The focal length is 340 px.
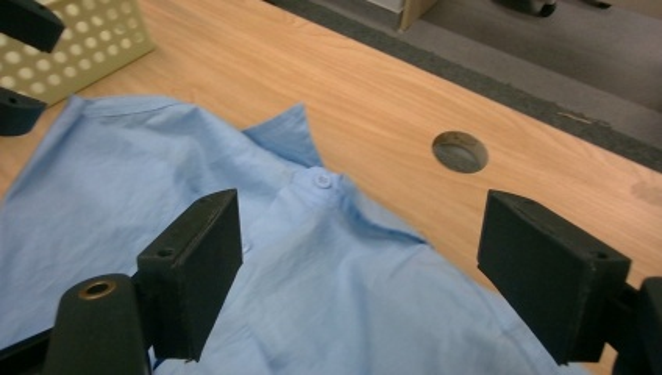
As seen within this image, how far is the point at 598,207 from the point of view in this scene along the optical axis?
273 millimetres

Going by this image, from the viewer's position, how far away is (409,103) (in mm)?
337

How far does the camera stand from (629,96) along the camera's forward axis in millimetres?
1272

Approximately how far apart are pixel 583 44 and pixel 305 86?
166.0 centimetres

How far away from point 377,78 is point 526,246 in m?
0.31

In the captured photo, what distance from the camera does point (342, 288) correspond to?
0.18 meters

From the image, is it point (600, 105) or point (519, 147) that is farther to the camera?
point (600, 105)

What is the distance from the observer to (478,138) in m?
0.31

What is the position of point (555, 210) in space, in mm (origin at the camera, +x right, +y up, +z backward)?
(180, -18, -269)

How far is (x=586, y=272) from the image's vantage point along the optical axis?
0.06 meters

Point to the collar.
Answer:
(313,163)

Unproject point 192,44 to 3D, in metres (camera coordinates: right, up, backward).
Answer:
(-0.156, 0.162, -0.384)

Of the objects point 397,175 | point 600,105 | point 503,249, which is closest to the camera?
point 503,249

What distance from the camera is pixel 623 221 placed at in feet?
0.87

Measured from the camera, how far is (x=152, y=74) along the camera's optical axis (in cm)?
35.2

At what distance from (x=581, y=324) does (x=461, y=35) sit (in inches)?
65.36

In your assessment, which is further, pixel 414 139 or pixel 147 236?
pixel 414 139

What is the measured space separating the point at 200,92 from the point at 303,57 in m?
0.12
